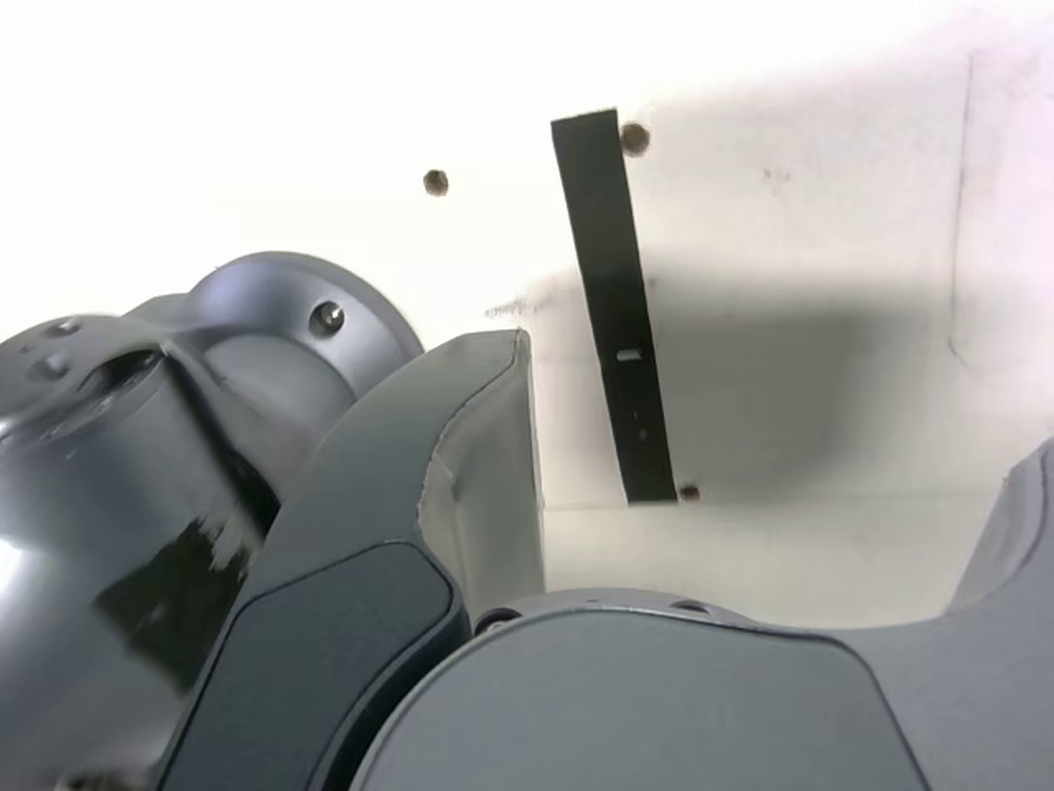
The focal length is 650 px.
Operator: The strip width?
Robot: The width across the strip works out to 20 mm.
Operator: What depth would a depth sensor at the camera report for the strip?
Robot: The scene depth at the strip is 220 mm.
